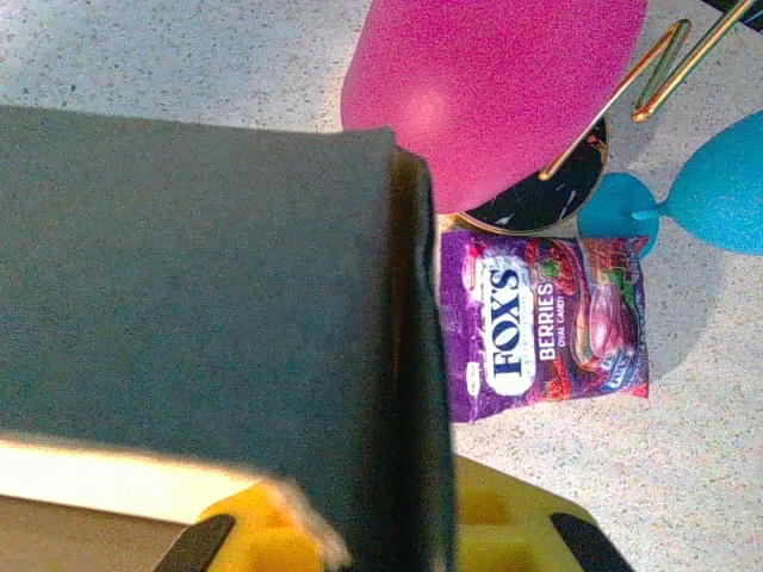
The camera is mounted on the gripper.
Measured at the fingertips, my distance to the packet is ten inches.
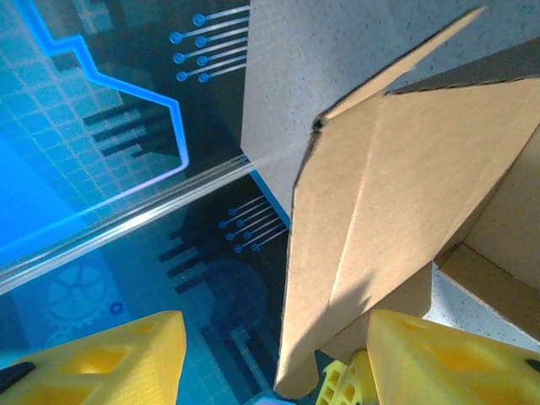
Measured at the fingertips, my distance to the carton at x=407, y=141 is three inches.
